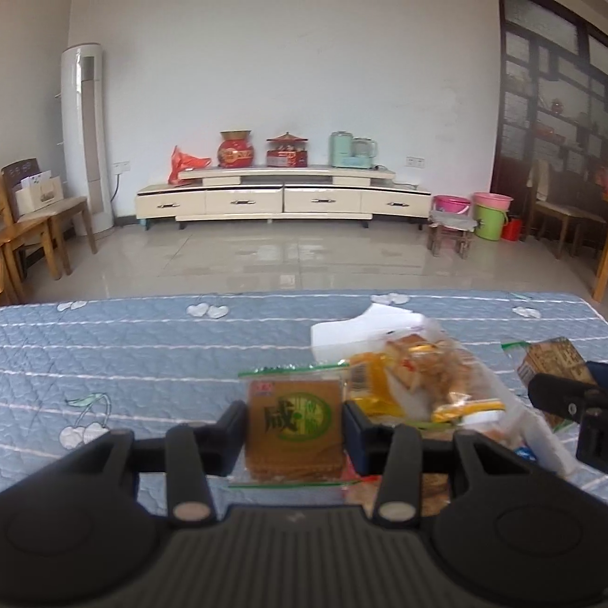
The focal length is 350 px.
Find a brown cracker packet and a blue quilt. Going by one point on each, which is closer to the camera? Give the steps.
Brown cracker packet: at (296, 420), depth ≈ 12.5 cm
Blue quilt: at (110, 354), depth ≈ 42.5 cm
Comparison: 12.5 < 42.5
Closer to the camera: brown cracker packet
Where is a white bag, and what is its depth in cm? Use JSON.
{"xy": [343, 328], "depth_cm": 44.8}
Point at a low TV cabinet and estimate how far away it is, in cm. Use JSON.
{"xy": [280, 196], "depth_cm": 233.5}
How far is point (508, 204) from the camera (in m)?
2.284
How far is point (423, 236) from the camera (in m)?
2.366
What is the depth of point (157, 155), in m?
2.339
